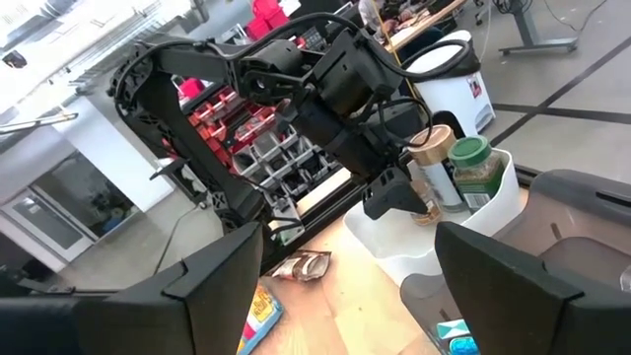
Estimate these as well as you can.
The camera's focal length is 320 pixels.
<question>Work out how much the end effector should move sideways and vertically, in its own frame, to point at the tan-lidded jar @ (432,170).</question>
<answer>13.7 cm right, 7.7 cm down.</answer>
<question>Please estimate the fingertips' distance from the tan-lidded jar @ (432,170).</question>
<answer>Approx. 33.3 cm.</answer>
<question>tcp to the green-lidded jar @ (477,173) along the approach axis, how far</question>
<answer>Approx. 23.6 cm.</answer>
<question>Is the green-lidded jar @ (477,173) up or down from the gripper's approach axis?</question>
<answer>Down.</answer>
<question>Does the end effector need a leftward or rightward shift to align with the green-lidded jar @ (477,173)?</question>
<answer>Right.</answer>
